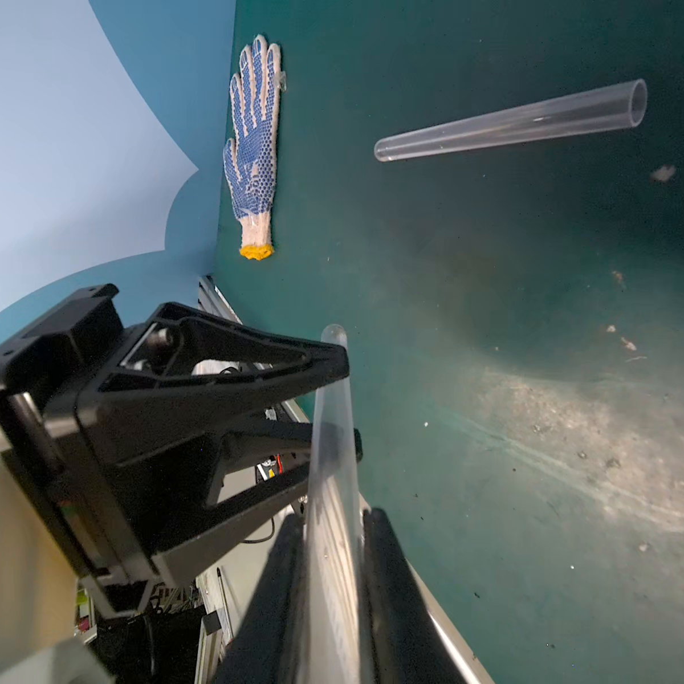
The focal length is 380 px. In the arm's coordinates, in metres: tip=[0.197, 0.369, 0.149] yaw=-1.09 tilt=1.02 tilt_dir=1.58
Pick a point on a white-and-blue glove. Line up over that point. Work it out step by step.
White-and-blue glove: pixel (255, 84)
Where the gripper would land: (581, 431)
Error right in the picture ≈ -0.311 m
Error up in the picture ≈ 0.259 m
Picture right, in the arm's axes = (cos(yaw), sin(yaw)) = (cos(-1.09), sin(-1.09)) = (0.462, -0.887)
Picture up, in the arm's axes = (-sin(yaw), cos(yaw)) = (0.887, 0.462)
Move = error right × picture right + error up × picture up = -0.311 × (0.462, -0.887) + 0.259 × (0.887, 0.462) = (0.086, 0.396) m
Goal = tip + move = (0.197, 0.369) + (0.086, 0.396) = (0.283, 0.765) m
Length of the move = √(0.086² + 0.396²) = 0.405 m
Already lined up (within 0.02 m)? 0.405 ≥ 0.02, so no
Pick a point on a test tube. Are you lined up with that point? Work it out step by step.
Test tube: pixel (608, 108)
Where the gripper would land: (581, 431)
Error right in the picture ≈ 0.007 m
Error up in the picture ≈ 0.127 m
Picture right, in the arm's axes = (cos(yaw), sin(yaw)) = (cos(-1.09), sin(-1.09)) = (0.462, -0.887)
Picture up, in the arm's axes = (-sin(yaw), cos(yaw)) = (0.887, 0.462)
Move = error right × picture right + error up × picture up = 0.007 × (0.462, -0.887) + 0.127 × (0.887, 0.462) = (0.116, 0.052) m
Goal = tip + move = (0.197, 0.369) + (0.116, 0.052) = (0.313, 0.421) m
Length of the move = √(0.116² + 0.052²) = 0.127 m
Lined up (within 0.02 m)? 0.127 ≥ 0.02, so no
